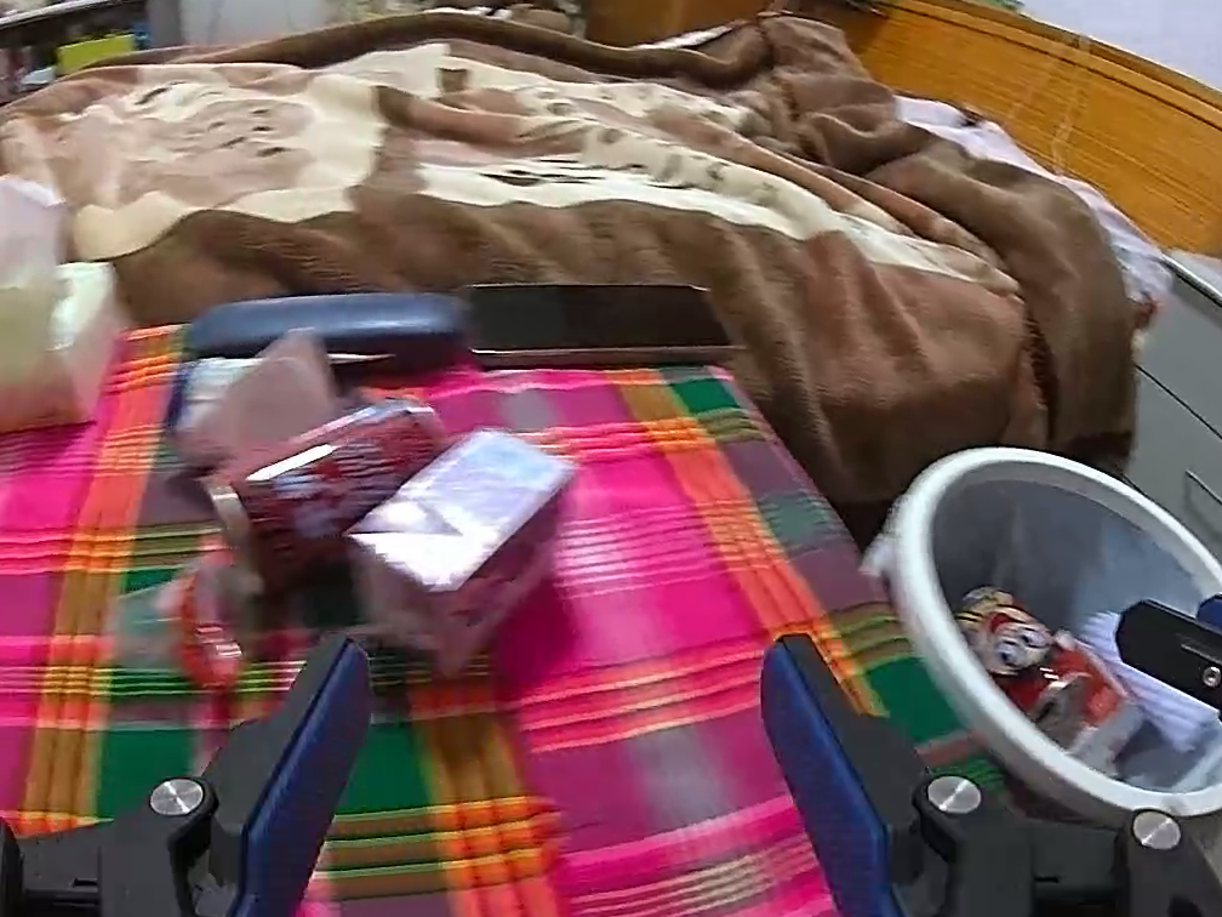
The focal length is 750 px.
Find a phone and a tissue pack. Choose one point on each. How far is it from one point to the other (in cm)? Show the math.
Phone: pixel (542, 322), depth ≈ 41.8 cm
Tissue pack: pixel (441, 563), depth ≈ 21.3 cm
Gap across the image ≈ 10.8 cm
Depth gap = 41.8 - 21.3 = 20.5 cm
Total distance = √(gap across the image² + depth gap²) = √(10.8² + 20.5²) = 23.2 cm
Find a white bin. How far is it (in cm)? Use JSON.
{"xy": [1048, 530], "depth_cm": 38.7}
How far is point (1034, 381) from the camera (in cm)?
72.8
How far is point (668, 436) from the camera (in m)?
0.362
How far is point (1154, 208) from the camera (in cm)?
95.2
